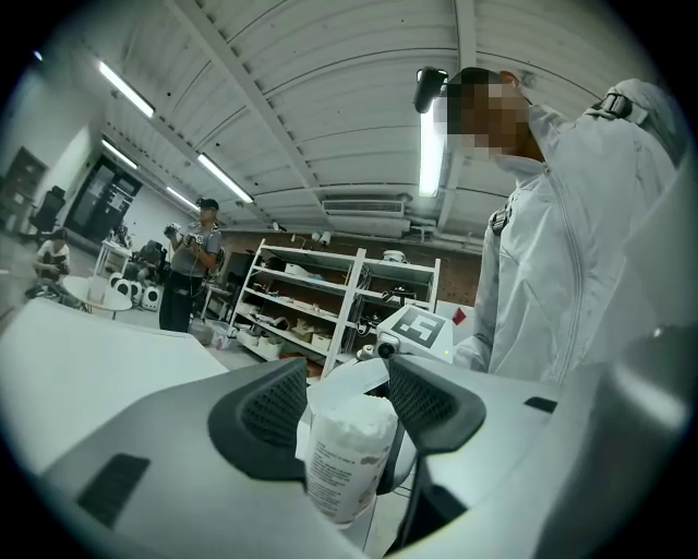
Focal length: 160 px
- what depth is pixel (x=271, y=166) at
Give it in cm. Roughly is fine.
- 245 cm
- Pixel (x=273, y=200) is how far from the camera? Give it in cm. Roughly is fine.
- 350 cm
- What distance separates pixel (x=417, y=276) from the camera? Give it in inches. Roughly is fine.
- 96 in
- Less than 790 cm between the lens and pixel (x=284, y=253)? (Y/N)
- Y
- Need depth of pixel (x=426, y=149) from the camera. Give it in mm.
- 1246 mm
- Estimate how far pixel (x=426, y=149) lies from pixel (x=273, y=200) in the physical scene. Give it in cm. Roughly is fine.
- 343 cm
